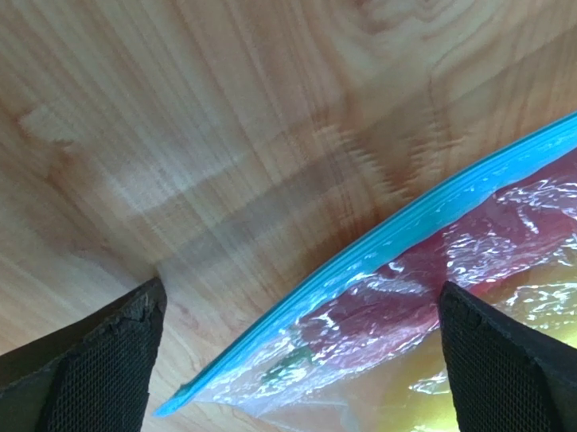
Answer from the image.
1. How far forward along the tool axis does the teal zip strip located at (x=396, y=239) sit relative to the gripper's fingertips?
Approximately 1.4 cm.
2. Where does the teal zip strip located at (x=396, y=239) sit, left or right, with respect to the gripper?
Right, as far as I can tell.
